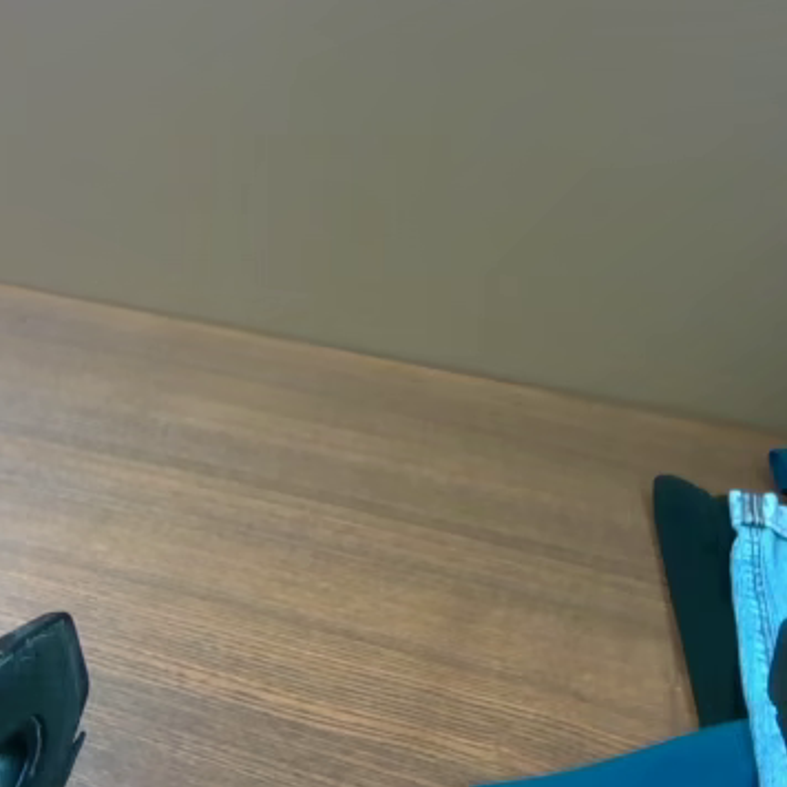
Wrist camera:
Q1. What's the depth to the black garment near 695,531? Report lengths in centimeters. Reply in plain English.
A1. In this image, the depth of the black garment near 695,531 is roughly 44.3 centimetres.

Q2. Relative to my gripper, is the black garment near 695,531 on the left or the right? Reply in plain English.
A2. To bring the tool in line with the black garment near 695,531, nudge it right.

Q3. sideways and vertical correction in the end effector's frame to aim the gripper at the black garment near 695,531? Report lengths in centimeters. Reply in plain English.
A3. The sideways and vertical offset from the gripper's axis to the black garment near 695,531 is 15.3 centimetres right and 19.3 centimetres down.

